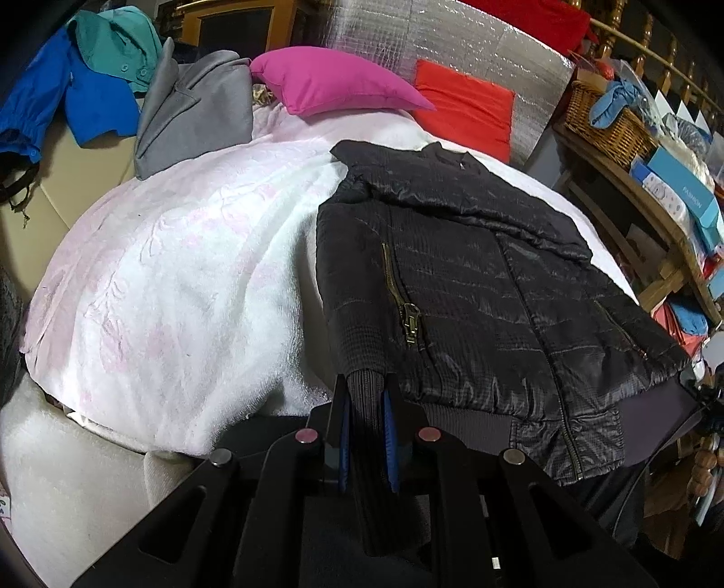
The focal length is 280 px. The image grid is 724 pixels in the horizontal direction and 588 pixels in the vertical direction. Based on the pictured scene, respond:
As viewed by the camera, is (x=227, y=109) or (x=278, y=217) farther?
(x=227, y=109)

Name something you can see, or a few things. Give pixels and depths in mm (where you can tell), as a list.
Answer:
- magenta pillow [335, 82]: 410 mm
- brass pocket zipper [407, 312]
- white-and-pink blanket [181, 281]: 241 mm
- black quilted jacket [475, 290]: 269 mm
- orange cushion [466, 104]: 726 mm

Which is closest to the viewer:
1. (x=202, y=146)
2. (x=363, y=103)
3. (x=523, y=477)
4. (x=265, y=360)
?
(x=523, y=477)

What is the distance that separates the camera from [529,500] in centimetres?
4.5

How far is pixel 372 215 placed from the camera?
27.6 centimetres

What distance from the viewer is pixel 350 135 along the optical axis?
54.4 centimetres

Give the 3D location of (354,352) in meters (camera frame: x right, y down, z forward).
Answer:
(-0.004, 0.020, 0.122)

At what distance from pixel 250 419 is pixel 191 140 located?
0.52 metres

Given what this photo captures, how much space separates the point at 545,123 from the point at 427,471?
4.302 feet

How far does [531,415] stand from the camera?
0.604 ft

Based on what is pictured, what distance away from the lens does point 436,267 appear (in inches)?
10.80

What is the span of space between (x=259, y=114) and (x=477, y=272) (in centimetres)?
59.2

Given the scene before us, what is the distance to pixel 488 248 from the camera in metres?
0.33

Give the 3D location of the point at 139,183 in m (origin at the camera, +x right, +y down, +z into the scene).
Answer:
(-0.395, -0.221, 0.334)

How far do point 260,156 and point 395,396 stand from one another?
1.629 feet

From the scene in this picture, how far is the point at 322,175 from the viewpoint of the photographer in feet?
1.29

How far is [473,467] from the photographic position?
2.37 inches

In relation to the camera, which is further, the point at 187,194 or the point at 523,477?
the point at 187,194
